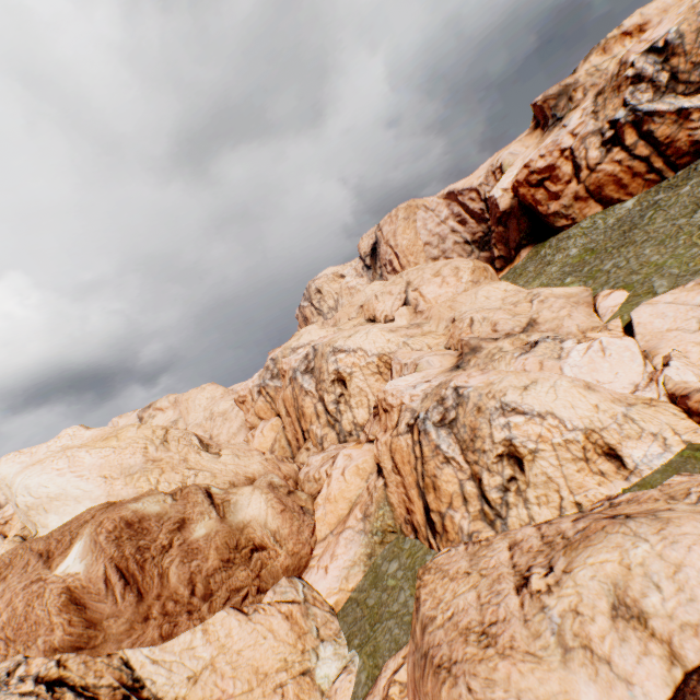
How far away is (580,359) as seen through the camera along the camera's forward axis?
21.9 m

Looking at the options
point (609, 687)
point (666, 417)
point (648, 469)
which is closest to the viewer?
point (609, 687)

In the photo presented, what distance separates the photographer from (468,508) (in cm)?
1944

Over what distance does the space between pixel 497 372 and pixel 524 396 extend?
3229mm

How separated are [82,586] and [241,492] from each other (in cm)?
1028

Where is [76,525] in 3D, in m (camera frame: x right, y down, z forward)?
(-15.69, 10.05, 20.05)

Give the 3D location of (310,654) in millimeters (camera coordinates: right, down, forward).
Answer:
(-2160, 16482, 18938)

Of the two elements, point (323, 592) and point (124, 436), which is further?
point (124, 436)

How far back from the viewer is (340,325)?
2559 inches

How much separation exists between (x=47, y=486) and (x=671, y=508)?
35.8 meters

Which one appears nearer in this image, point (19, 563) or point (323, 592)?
point (19, 563)

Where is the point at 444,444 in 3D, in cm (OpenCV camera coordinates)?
(570, 570, 2109)

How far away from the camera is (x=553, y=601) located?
163 inches

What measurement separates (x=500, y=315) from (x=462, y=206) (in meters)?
52.8

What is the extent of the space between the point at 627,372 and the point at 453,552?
20.4 m

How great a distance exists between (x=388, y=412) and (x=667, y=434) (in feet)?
53.2

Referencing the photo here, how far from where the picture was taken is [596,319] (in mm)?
28016

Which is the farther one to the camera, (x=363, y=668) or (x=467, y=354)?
(x=467, y=354)

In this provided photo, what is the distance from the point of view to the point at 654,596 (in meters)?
3.70

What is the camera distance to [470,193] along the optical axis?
7450cm

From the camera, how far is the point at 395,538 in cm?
2497

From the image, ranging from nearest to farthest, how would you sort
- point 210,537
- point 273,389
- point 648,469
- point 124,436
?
point 648,469, point 210,537, point 124,436, point 273,389

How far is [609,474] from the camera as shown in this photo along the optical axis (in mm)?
17531
